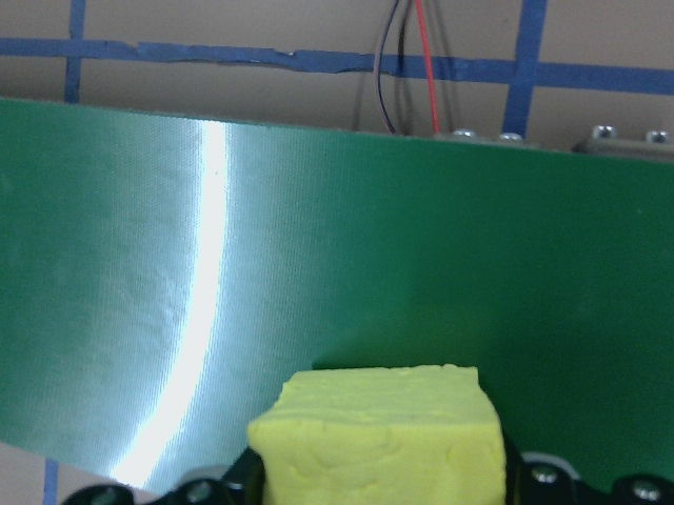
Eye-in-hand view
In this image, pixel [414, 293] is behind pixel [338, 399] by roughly 0.9 in.
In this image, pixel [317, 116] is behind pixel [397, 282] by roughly 2.9 in.
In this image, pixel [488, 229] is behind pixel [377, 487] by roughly 1.3 in.
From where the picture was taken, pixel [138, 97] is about 10.3 in away.
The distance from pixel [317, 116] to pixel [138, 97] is 4.0 in.
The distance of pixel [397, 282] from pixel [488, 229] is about 1.3 in.
